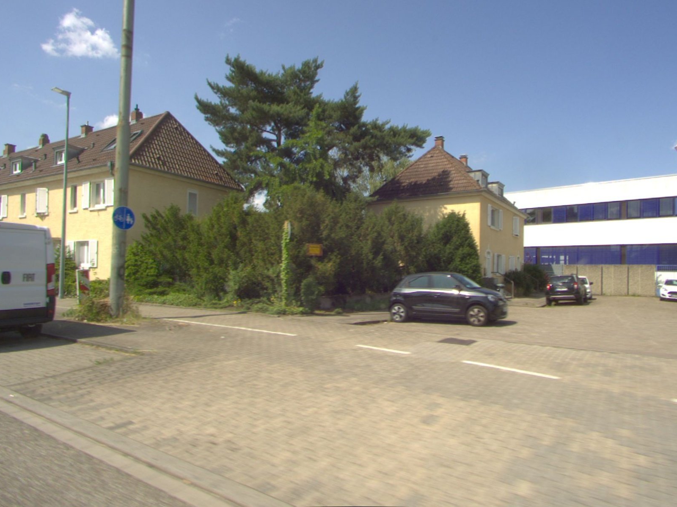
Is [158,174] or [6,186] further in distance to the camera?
[6,186]

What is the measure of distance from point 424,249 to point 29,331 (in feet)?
51.1

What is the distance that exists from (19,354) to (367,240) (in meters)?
12.9

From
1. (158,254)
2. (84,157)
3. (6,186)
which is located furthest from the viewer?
(6,186)

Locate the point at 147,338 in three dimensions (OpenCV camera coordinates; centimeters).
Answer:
(-358, 154, 795)

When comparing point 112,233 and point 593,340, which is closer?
point 593,340

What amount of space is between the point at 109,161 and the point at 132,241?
14.3ft

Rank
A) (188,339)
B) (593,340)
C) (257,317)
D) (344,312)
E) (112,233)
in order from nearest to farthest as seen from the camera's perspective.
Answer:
(188,339) < (593,340) < (257,317) < (344,312) < (112,233)

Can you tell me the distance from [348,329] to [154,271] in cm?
1118

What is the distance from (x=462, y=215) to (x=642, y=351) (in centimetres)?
1677

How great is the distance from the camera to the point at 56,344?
24.9ft

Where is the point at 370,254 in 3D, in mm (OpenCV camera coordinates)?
(1322, 39, 17135)

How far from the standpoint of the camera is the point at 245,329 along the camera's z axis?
30.0 ft

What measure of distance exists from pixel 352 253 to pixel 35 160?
76.0 feet

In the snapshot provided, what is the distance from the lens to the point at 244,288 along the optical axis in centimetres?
1568

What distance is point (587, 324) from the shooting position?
12196mm

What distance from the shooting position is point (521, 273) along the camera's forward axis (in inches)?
1149

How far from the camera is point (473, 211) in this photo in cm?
2512

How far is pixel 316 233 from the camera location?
14969 millimetres

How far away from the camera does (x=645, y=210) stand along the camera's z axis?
36187 mm

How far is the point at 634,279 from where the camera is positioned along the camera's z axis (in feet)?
105

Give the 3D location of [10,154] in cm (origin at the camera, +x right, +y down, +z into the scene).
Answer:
(-2676, -783, 3523)

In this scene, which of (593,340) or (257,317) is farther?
(257,317)
